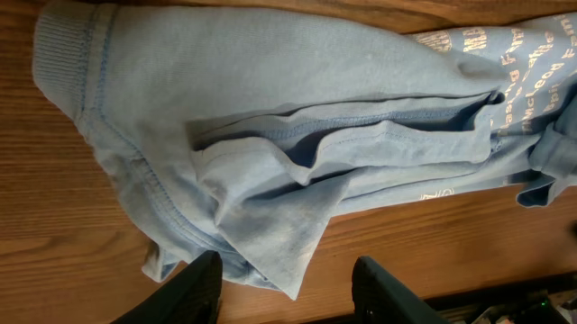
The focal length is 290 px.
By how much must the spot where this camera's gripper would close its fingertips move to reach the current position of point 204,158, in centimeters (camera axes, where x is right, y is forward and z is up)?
(-4.1, 5.0, 3.6)

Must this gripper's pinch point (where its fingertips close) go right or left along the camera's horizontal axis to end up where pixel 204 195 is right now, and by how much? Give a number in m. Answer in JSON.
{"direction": "left", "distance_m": 0.048}

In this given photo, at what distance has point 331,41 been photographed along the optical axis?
146mm

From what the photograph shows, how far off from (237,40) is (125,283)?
0.219 meters

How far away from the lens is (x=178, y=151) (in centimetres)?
15.0

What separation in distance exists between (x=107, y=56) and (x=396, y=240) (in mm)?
289

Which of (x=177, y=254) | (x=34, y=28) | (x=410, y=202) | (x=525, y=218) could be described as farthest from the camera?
(x=525, y=218)

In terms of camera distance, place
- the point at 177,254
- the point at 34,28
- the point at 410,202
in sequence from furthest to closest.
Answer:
1. the point at 410,202
2. the point at 177,254
3. the point at 34,28

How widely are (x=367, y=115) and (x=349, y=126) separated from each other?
1.2 cm

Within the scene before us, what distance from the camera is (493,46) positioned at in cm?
16.4

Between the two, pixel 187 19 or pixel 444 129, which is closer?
pixel 187 19

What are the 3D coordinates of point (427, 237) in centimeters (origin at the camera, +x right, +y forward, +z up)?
(14.8, 31.2, -8.0)

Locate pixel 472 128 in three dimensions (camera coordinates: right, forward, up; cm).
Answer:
(11.3, 17.9, 2.1)

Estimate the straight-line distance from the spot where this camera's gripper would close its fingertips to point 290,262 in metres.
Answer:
0.087

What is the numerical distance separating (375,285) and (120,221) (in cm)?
18.8

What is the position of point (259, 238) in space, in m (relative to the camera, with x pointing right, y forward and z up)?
(-0.018, 0.173, -0.045)

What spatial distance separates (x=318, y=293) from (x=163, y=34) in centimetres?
30.5

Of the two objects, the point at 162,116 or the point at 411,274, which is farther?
the point at 411,274

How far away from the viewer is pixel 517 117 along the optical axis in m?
0.206

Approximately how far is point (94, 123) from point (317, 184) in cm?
12.2

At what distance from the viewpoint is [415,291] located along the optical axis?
1.290ft

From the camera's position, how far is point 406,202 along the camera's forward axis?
246mm

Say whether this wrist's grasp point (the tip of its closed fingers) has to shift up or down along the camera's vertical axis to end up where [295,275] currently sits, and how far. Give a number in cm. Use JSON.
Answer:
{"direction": "down", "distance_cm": 3.6}

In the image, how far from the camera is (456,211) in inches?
11.61

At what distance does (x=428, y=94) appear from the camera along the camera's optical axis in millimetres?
167

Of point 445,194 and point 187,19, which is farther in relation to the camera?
point 445,194

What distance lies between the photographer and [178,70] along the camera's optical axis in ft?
0.438
